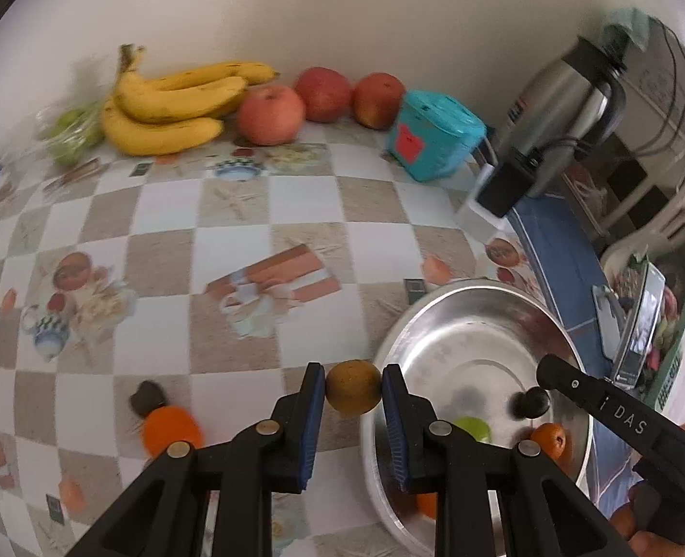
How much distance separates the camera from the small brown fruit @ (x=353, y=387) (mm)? Approx. 116 millimetres.
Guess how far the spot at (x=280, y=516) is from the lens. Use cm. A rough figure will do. Approx. 15 centimetres.
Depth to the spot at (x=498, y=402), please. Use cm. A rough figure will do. Approx. 21 centimetres.
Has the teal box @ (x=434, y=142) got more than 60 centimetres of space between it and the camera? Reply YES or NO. NO.
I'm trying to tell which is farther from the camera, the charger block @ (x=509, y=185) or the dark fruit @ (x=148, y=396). The charger block.
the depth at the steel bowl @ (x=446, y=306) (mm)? Approx. 219 millimetres.
